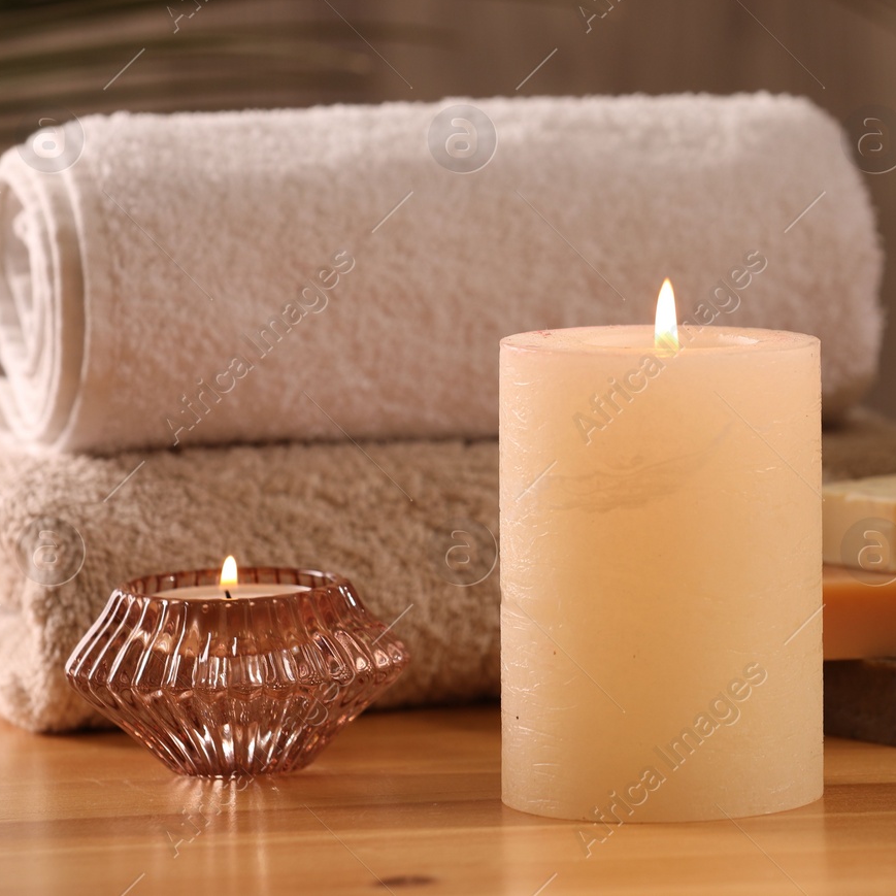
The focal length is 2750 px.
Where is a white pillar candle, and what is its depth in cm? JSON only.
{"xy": [658, 576], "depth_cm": 57.3}
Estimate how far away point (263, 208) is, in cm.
66.8
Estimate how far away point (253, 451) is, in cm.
67.5
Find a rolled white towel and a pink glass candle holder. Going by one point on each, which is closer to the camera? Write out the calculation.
Rolled white towel: at (399, 260), depth ≈ 67.7 cm
Pink glass candle holder: at (234, 667), depth ≈ 60.0 cm
Depths: 60.0 < 67.7
Closer to the camera: pink glass candle holder
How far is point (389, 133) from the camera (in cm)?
68.8
